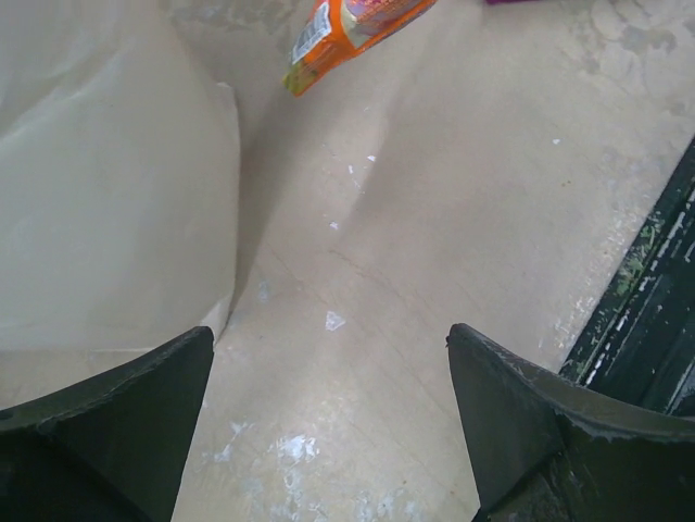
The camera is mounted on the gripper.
Where along the depth axis is the orange fruit-print packet near (343,27), counting from the camera? A rough figure will do. Spell it out.
Answer:
eight inches
Follow the gripper's pointing line: does it get within 1.1 inches of the orange fruit-print packet near (343,27)? True or false?
Answer:
false
